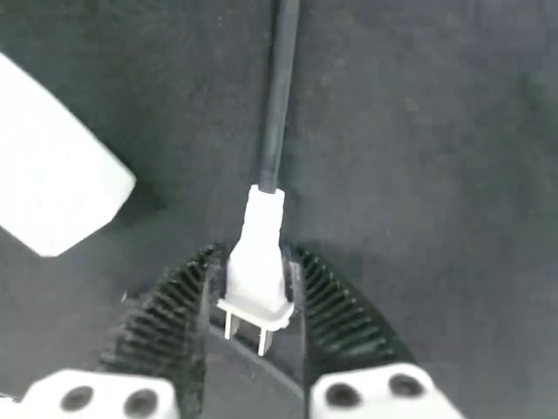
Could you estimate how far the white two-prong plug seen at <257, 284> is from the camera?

4.8 inches.

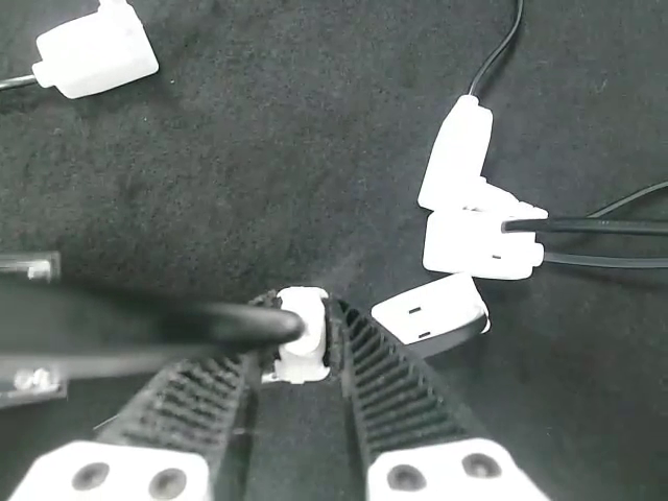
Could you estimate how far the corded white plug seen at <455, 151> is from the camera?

8.9 inches.

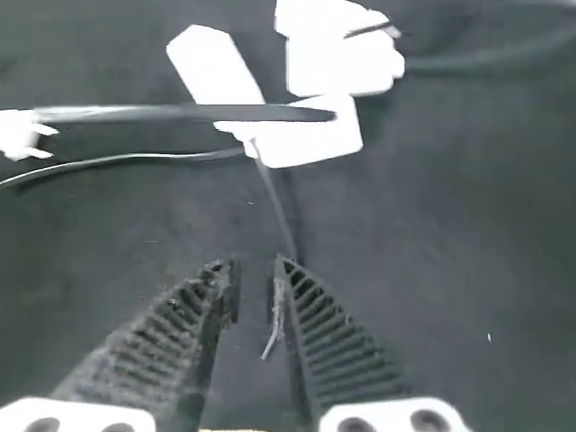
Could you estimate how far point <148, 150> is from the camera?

9.7 inches.

